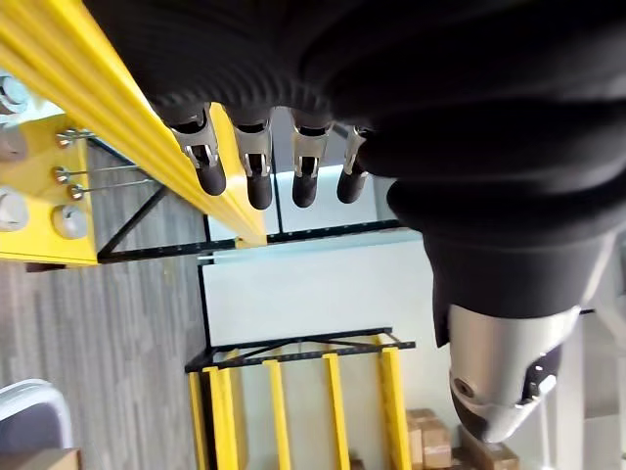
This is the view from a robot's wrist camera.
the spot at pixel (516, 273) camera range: 3.3 inches.
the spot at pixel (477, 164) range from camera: 2.5 inches.
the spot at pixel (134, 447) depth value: 49.5 inches.
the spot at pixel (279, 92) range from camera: 3.1 inches.
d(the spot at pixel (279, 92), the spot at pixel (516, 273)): 3.3 inches.
